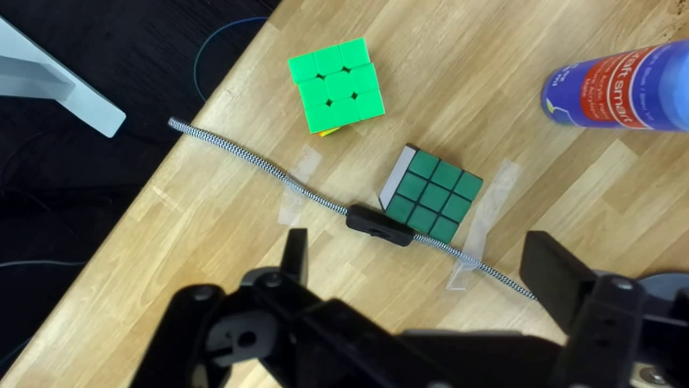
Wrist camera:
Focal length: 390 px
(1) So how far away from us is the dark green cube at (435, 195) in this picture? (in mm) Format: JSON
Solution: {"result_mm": 290}
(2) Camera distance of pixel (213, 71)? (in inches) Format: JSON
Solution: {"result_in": 40.3}
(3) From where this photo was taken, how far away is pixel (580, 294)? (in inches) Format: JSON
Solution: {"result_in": 4.8}
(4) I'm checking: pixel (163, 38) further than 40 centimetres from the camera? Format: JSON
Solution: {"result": true}
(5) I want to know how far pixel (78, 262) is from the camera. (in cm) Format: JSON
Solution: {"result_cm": 110.7}
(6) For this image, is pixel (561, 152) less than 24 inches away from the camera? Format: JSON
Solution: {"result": true}
